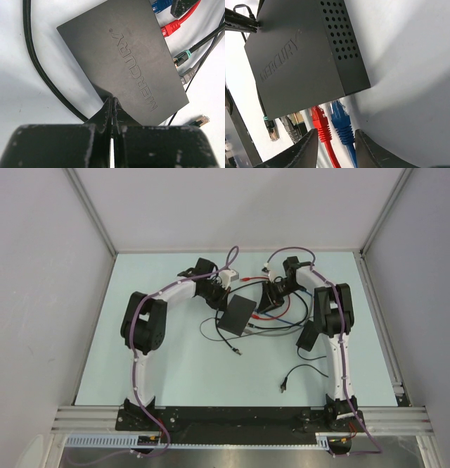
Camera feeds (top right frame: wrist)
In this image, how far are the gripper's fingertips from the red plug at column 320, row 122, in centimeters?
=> 2.3
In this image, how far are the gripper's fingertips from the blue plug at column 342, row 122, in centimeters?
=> 1.2
